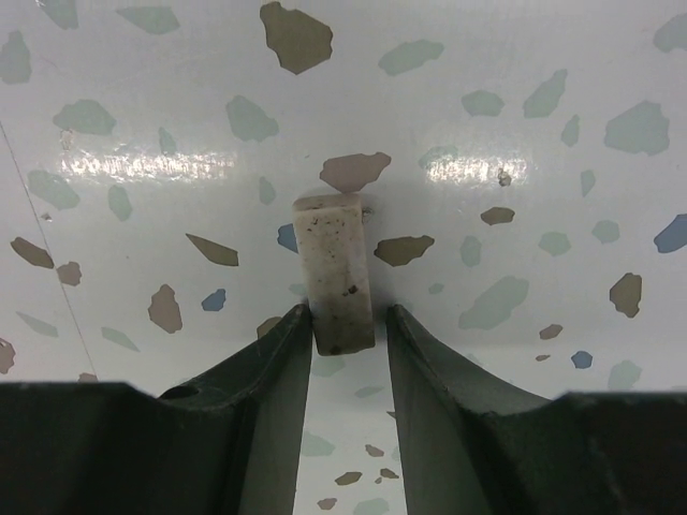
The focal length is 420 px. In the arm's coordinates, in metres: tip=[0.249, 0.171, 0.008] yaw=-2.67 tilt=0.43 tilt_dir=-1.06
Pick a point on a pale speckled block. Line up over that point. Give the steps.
Pale speckled block: at (335, 274)
Where the gripper would land: (348, 314)
Error right in the image ≈ -0.004 m
Error up in the image ≈ 0.021 m
Image right, in the arm's axes = (cos(yaw), sin(yaw)) = (cos(-2.67), sin(-2.67)) = (-0.891, -0.454)
Image up, in the arm's axes = (-sin(yaw), cos(yaw)) = (0.454, -0.891)
Move = error right × image right + error up × image up = -0.004 × (-0.891, -0.454) + 0.021 × (0.454, -0.891) = (0.013, -0.017) m
Goal = tip + move = (0.249, 0.171) + (0.013, -0.017) = (0.262, 0.154) m
Distance to move = √(0.013² + (-0.017)²) = 0.021 m
Lined up before moving (within 0.02 m)? 0.021 ≥ 0.02, so no
